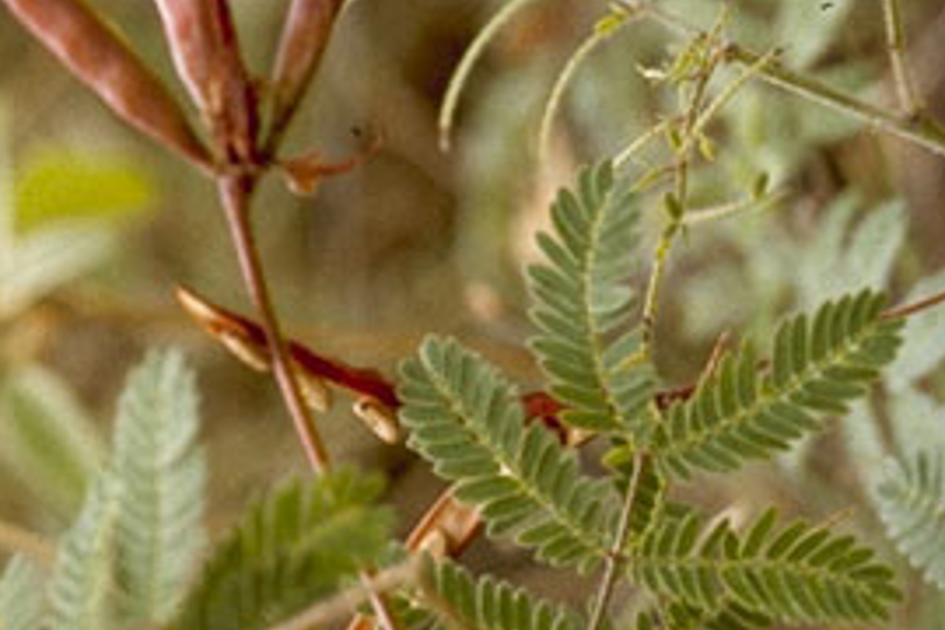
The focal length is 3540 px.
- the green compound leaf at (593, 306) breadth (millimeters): 6
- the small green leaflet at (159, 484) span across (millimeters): 5
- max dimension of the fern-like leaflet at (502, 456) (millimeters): 15
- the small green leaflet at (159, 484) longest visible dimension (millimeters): 15
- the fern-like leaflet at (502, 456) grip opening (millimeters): 6
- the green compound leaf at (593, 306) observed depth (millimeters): 193
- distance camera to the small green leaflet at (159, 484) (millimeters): 198
